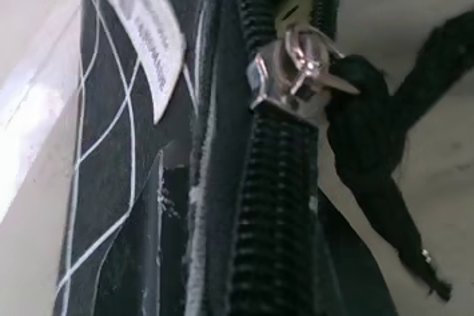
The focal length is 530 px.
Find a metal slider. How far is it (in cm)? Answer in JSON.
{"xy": [289, 74], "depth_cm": 6.3}
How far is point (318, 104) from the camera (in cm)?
6.5
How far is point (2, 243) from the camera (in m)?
0.17
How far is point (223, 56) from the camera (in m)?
0.07
